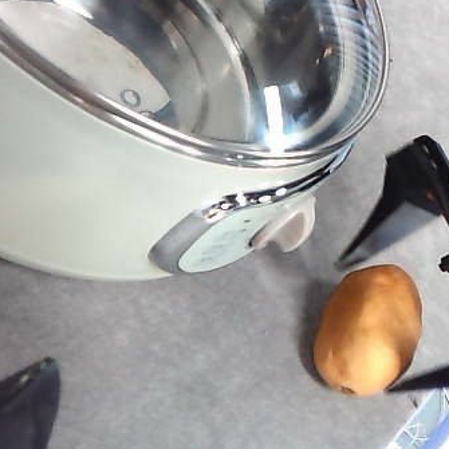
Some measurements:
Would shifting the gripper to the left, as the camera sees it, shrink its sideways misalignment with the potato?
no
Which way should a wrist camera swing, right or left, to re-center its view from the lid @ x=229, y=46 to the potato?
right
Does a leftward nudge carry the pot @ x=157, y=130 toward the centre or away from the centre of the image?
away from the centre
